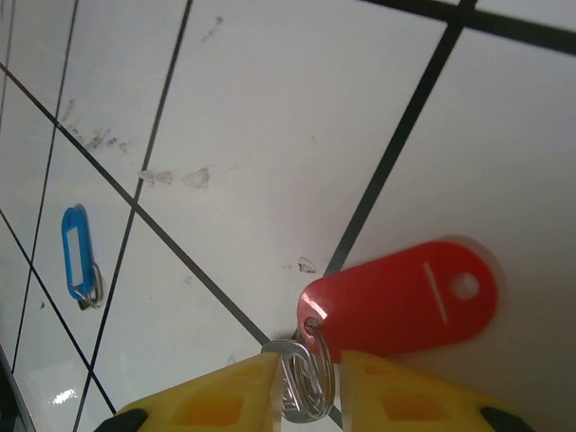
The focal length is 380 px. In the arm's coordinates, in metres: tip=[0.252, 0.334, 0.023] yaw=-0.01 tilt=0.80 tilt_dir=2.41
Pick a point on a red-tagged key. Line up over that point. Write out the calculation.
Red-tagged key: pixel (403, 304)
Where the gripper would land: (331, 361)
Error right in the image ≈ 0.020 m
Error up in the image ≈ 0.016 m
Image right, in the arm's axes = (cos(yaw), sin(yaw)) = (cos(-0.01), sin(-0.01)) = (1.000, -0.010)
Image up, in the arm's axes = (-sin(yaw), cos(yaw)) = (0.010, 1.000)
Move = error right * image right + error up * image up = 0.020 * (1.000, -0.010) + 0.016 * (0.010, 1.000) = (0.020, 0.016) m
Target = tip + move = (0.252, 0.334) + (0.020, 0.016) = (0.272, 0.350) m
Distance to move = sqrt(0.020^2 + 0.016^2) = 0.026 m
Lined up before moving (within 0.02 m)? 0.026 >= 0.02, so no
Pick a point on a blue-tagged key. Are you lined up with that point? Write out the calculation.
Blue-tagged key: pixel (78, 252)
Where the gripper would land: (331, 361)
Error right in the image ≈ -0.154 m
Error up in the image ≈ 0.028 m
Image right, in the arm's axes = (cos(yaw), sin(yaw)) = (cos(-0.01), sin(-0.01)) = (1.000, -0.010)
Image up, in the arm's axes = (-sin(yaw), cos(yaw)) = (0.010, 1.000)
Move = error right * image right + error up * image up = -0.154 * (1.000, -0.010) + 0.028 * (0.010, 1.000) = (-0.154, 0.030) m
Target = tip + move = (0.252, 0.334) + (-0.154, 0.030) = (0.098, 0.364) m
Distance to move = sqrt((-0.154)^2 + 0.030^2) = 0.157 m
Lined up (within 0.02 m)? 0.157 >= 0.02, so no
